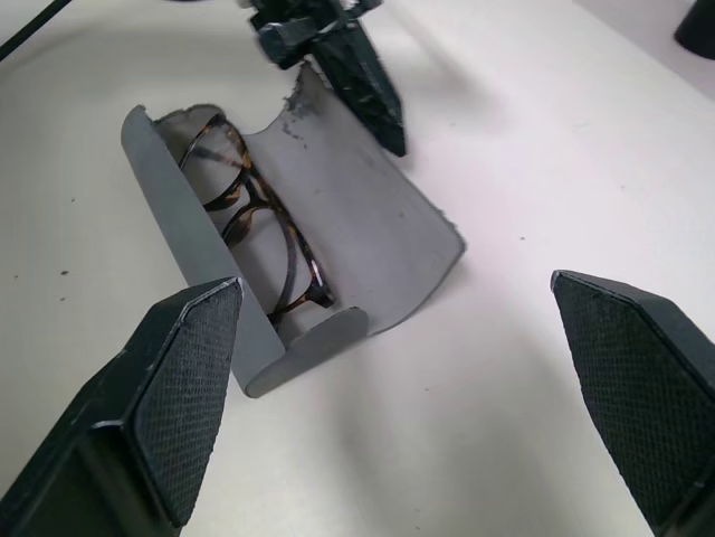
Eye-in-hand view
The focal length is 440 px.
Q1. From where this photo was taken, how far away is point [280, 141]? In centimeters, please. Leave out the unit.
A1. 26.1

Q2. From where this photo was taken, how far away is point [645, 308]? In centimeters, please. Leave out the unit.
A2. 7.3

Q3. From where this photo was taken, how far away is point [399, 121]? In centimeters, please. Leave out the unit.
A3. 22.4

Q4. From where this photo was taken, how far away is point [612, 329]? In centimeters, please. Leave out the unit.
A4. 7.9

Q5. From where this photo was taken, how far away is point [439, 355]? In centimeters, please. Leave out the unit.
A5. 19.9

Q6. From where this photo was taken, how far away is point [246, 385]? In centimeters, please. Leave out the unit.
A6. 17.1

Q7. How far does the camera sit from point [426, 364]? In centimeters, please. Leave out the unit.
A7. 19.7

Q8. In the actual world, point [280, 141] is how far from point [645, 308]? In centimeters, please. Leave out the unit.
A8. 22.4

